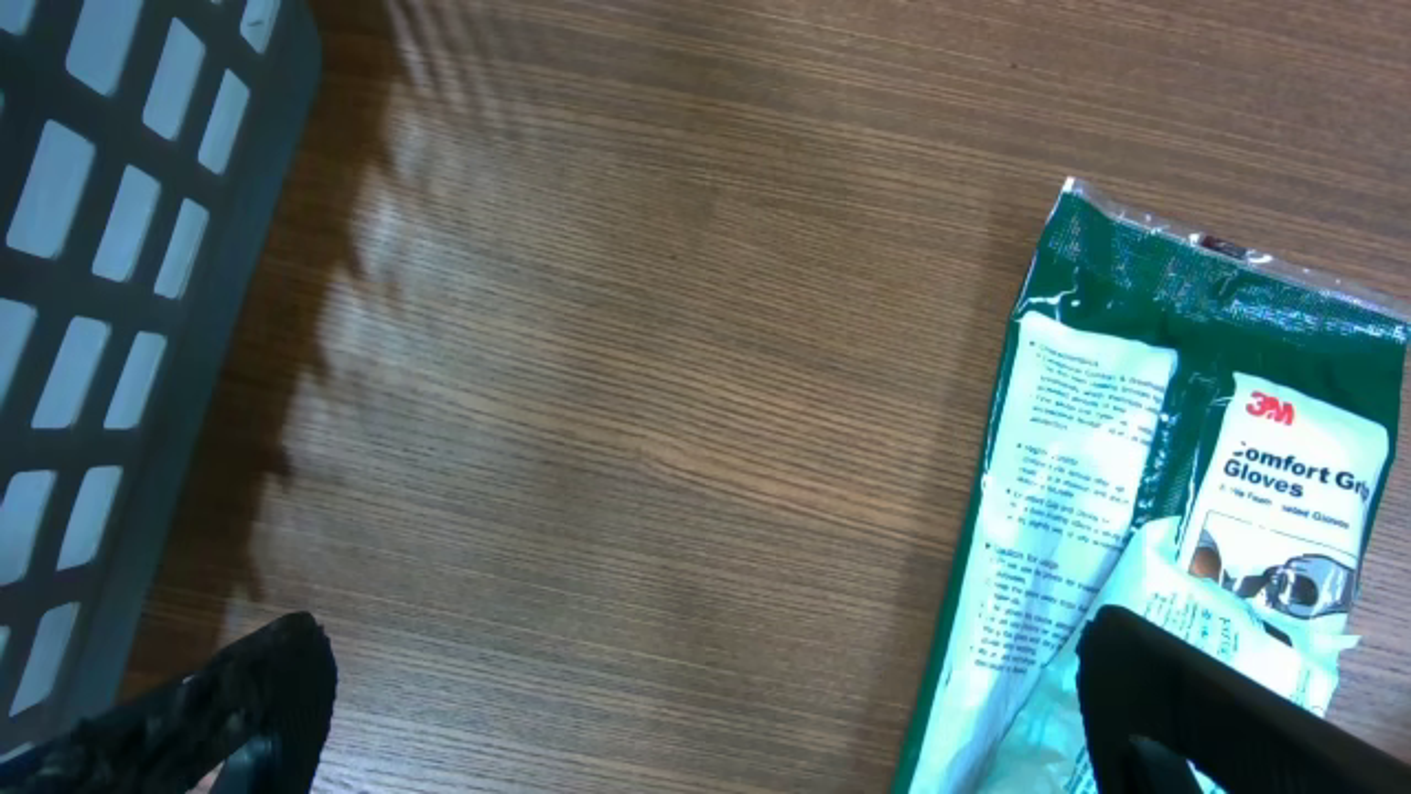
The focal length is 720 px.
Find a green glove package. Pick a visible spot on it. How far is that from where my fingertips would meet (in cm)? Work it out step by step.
Where the fingertips would meet: at (700, 651), depth ≈ 9.5 cm
Green glove package: at (1198, 406), depth ≈ 23.4 cm
Ahead = object depth - fingertip depth = 23.4 - 9.5 = 13.9 cm
Right of the fingertips ≈ 16.3 cm
Down from the fingertips ≈ -3.1 cm
Straight-line distance = sqrt(ahead^2 + right^2 + down^2) = sqrt(13.9^2 + 16.3^2 + (-3.1)^2) = 21.6 cm
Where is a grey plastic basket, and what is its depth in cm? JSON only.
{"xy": [155, 87], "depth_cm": 16.4}
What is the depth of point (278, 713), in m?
0.082
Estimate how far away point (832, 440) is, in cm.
24.4
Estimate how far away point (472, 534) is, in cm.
23.8
